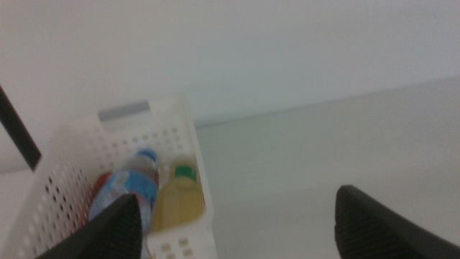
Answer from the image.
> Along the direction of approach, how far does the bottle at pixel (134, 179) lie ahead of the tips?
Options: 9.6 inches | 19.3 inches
9.6 inches
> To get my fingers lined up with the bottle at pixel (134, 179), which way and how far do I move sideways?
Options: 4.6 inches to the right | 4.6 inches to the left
4.6 inches to the left
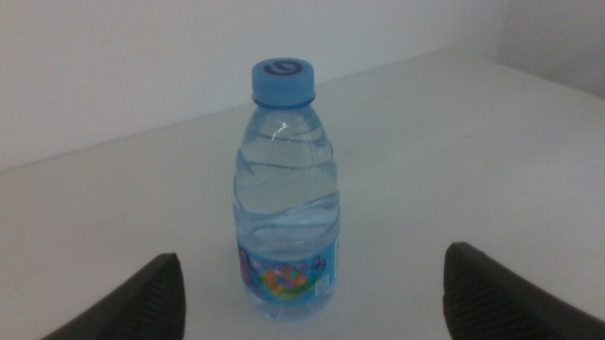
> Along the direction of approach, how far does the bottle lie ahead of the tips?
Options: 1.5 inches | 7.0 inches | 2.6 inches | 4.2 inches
4.2 inches
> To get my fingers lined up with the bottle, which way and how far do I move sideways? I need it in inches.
0.5 inches to the left.
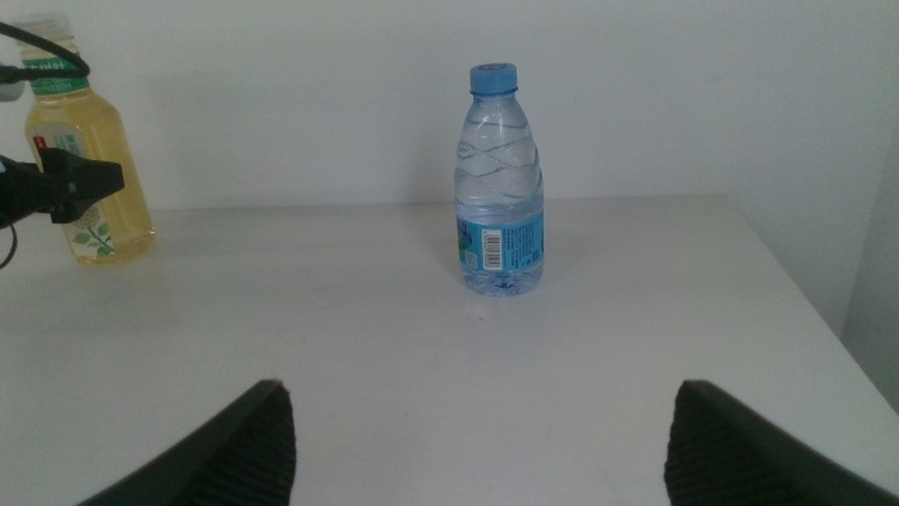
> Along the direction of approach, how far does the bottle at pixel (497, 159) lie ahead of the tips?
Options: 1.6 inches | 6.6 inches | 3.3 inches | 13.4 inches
13.4 inches
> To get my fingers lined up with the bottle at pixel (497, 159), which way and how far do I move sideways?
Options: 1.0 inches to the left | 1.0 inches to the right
1.0 inches to the right
